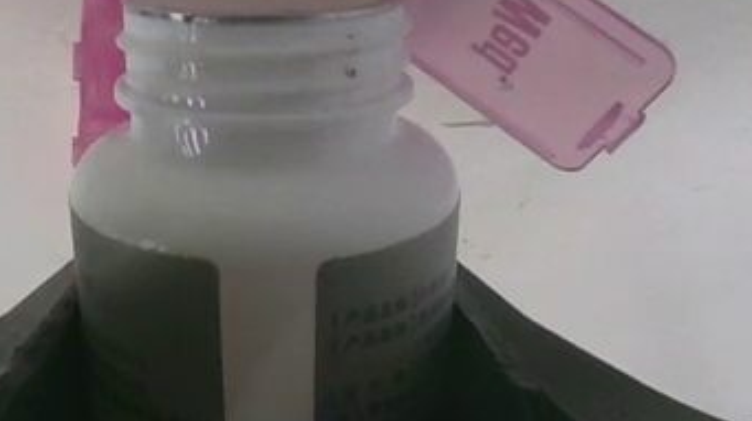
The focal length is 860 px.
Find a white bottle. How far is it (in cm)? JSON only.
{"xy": [267, 221], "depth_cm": 9.0}
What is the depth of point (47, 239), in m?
0.245
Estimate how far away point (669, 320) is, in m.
0.351
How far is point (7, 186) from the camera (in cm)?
21.4
